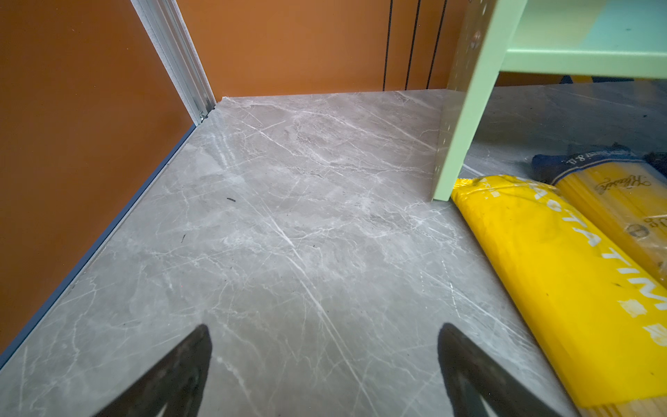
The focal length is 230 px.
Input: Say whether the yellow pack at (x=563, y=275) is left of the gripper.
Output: nope
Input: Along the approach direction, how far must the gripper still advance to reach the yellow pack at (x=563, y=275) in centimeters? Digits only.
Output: 4.7
